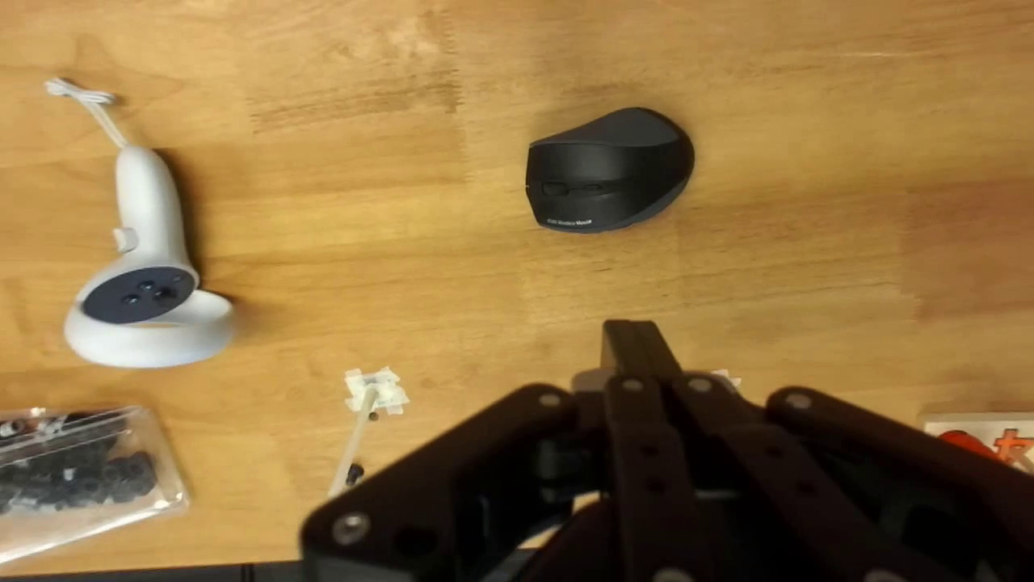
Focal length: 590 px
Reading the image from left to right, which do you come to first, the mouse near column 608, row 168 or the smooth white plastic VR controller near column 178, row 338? the smooth white plastic VR controller
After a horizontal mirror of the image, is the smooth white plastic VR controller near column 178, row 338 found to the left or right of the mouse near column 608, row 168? right
